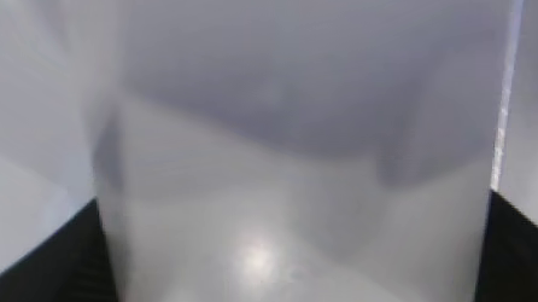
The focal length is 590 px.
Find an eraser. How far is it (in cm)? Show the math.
Pixel: (293, 122)
Opposite edges: (91, 138), (493, 138)
Size in pixels = 493 − 91 = 402 px
Actual size ≈ 6.1 cm
Distance = focal length × actual size / size in pixels = 590 × 6.1 / 402 = 9.0 cm
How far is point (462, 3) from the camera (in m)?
0.083
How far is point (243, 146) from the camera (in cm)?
9.0
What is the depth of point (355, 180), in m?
0.092
